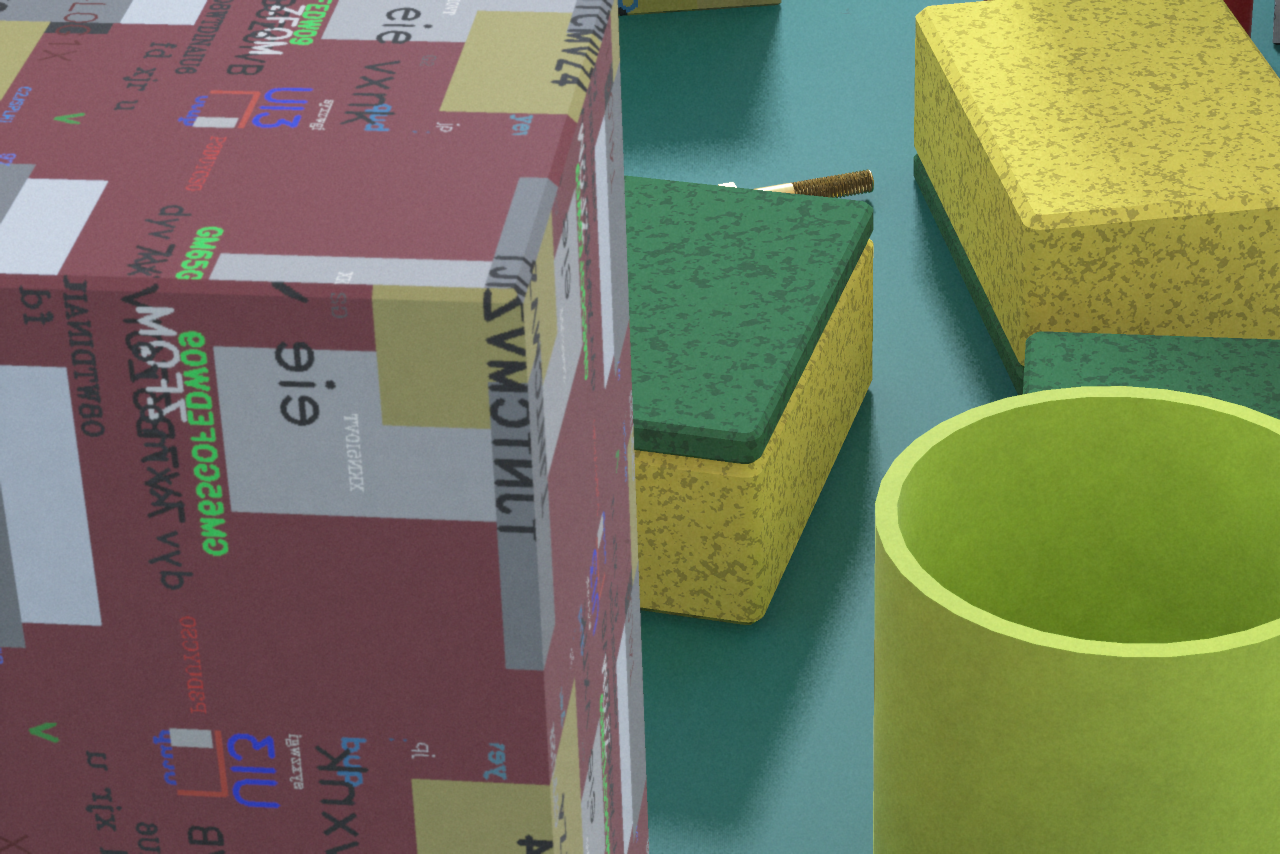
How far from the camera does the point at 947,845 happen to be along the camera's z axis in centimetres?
45.9

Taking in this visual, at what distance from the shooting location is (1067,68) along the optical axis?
665 mm

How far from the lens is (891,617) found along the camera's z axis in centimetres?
45.5

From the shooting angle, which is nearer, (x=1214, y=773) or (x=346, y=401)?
(x=346, y=401)

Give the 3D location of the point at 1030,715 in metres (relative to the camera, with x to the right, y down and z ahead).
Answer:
(0.051, 0.037, 0.439)

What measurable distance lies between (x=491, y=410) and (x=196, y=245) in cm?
2.6

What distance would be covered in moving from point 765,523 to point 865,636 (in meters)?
0.026

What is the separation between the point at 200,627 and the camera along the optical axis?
10.65 inches

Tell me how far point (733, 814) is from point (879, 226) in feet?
0.647

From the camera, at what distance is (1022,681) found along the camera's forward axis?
1.433 feet

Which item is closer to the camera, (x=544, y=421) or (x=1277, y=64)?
(x=544, y=421)

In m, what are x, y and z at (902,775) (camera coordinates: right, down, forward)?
(0.036, 0.048, 0.464)

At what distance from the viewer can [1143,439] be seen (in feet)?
1.600

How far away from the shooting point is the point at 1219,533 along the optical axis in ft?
1.608

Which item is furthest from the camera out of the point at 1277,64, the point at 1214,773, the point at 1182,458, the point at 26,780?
the point at 1277,64

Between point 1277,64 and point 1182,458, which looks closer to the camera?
point 1182,458

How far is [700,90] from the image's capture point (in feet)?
2.466

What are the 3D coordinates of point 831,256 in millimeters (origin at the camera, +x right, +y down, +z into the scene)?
(34, -30, 602)

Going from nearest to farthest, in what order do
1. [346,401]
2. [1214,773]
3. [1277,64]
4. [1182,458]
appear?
[346,401] → [1214,773] → [1182,458] → [1277,64]

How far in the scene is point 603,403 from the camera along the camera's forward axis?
11.82 inches

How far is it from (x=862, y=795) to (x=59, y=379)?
0.290m

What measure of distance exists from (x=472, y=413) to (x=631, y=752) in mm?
82

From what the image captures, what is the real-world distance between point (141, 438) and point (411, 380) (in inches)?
0.88
